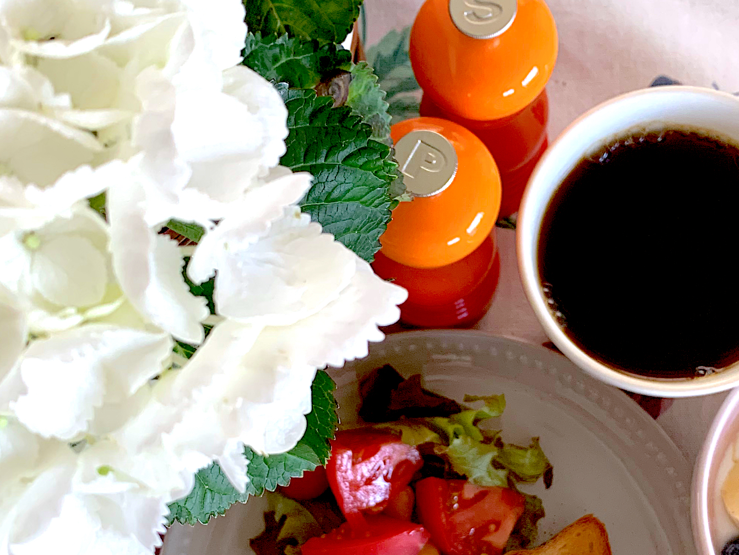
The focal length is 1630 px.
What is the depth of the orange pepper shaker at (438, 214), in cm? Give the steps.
Edge pixels: (438, 118), (434, 327)
True size ≈ 7.1 cm
Size in pixels = sqrt((438 - 434)^2 + (327 - 118)^2) = 209 px
Distance from the camera = focal length * true size / size in pixels = 1630 * 7.1 / 209 = 55.4 cm
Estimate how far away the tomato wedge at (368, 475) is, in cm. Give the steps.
Edge pixels: (325, 466), (421, 466)
True size ≈ 3.5 cm
Size in pixels = 421 - 325 = 96 px
Distance from the camera = focal length * true size / size in pixels = 1630 * 3.5 / 96 = 59.4 cm
